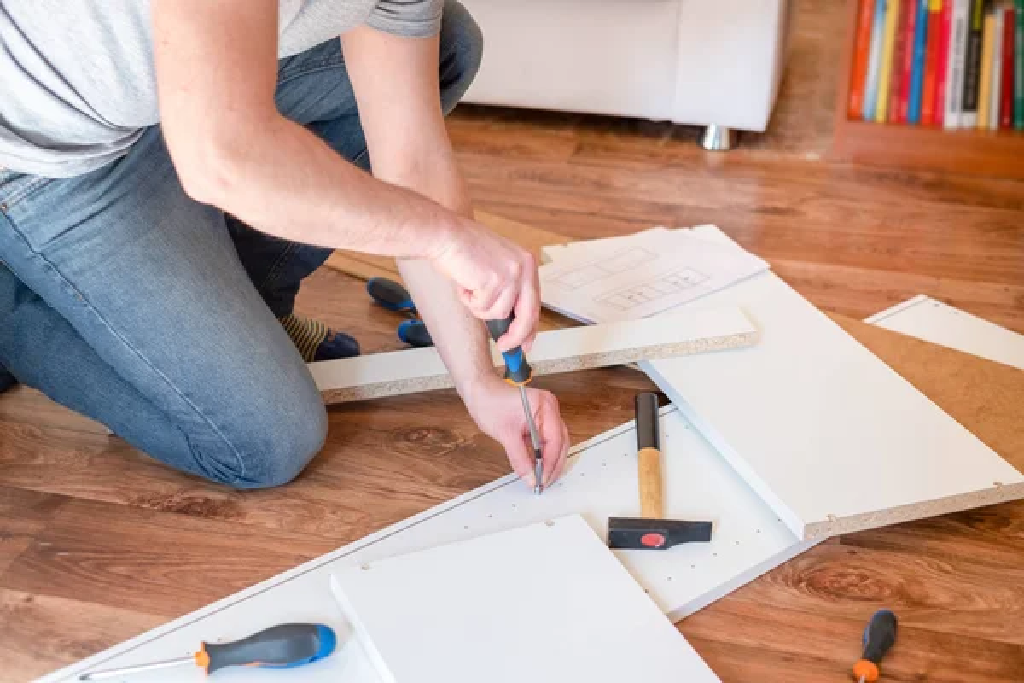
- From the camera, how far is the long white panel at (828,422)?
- 1972 mm
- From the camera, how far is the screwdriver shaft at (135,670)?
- 1666 mm
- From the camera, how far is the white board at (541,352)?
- 2106 mm
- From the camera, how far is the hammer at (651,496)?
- 1874 mm
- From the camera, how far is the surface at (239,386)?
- 1893 mm
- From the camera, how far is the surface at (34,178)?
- 1800 mm
